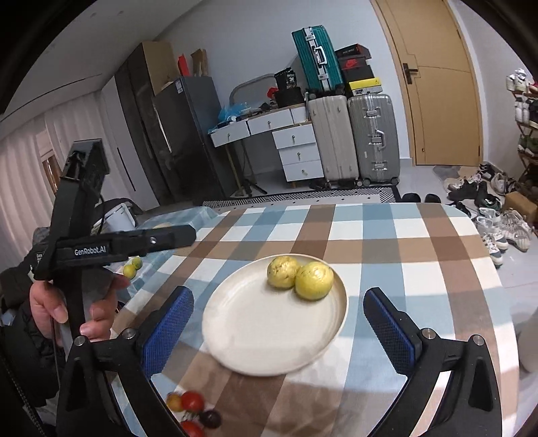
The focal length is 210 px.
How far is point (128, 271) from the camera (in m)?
0.61
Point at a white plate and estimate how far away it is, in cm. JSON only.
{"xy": [260, 329], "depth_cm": 25.0}
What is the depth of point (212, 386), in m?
0.19
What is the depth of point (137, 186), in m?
2.66
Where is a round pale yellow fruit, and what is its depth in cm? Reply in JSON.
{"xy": [314, 278], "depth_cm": 24.9}
